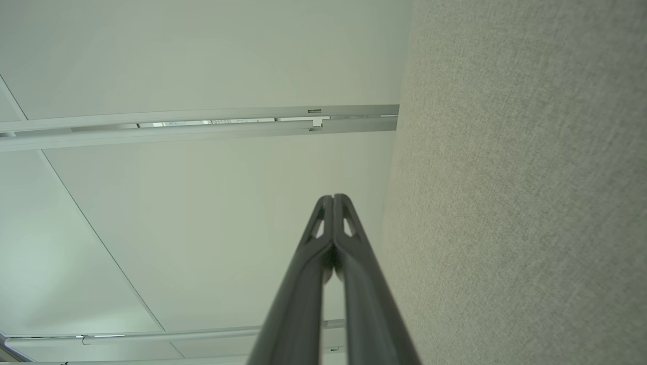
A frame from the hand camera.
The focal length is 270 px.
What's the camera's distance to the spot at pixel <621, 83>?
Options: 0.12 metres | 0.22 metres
0.12 metres
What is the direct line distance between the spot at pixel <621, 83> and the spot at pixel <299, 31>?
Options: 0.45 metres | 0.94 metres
0.45 metres
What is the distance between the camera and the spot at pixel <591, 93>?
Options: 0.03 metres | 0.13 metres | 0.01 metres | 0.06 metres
0.13 metres
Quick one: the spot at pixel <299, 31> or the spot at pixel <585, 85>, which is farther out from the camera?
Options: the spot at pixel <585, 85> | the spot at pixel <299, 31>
the spot at pixel <299, 31>
